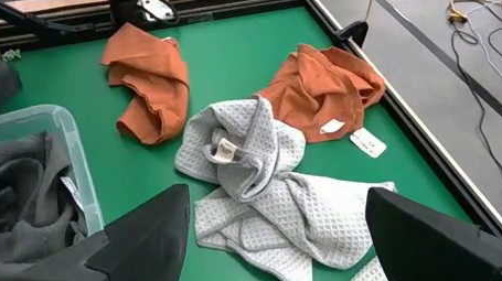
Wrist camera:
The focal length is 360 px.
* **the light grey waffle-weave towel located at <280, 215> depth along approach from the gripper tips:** 0.275 m
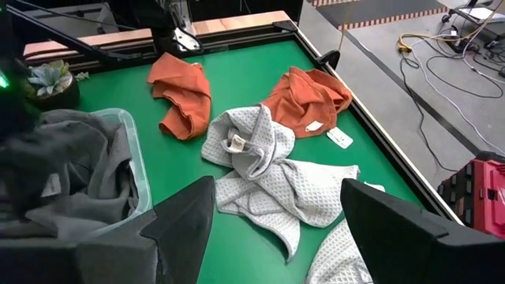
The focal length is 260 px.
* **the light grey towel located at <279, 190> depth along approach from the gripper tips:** 0.278 m
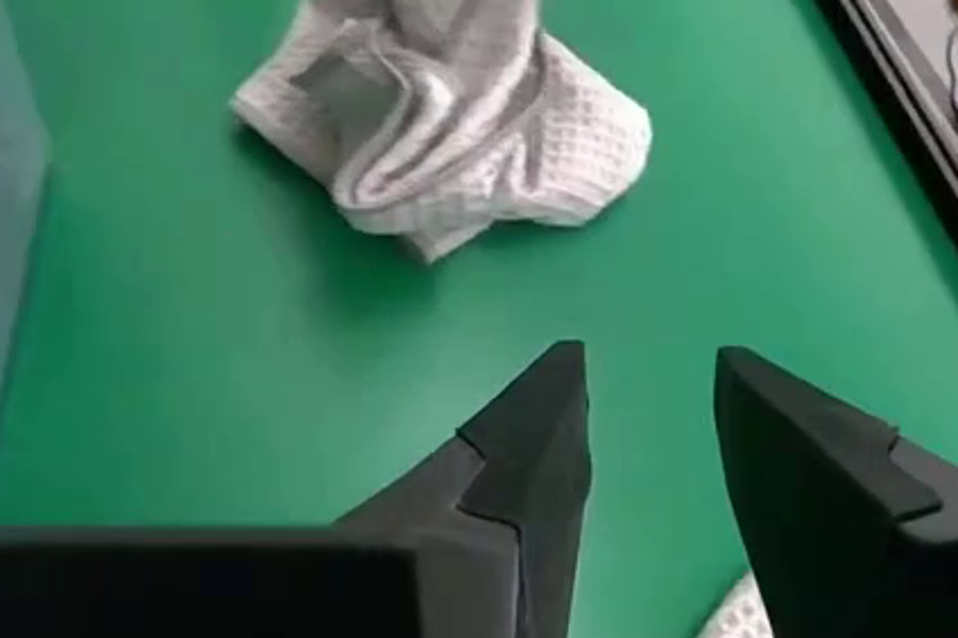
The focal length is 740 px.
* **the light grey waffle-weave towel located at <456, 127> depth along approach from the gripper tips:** 0.160 m
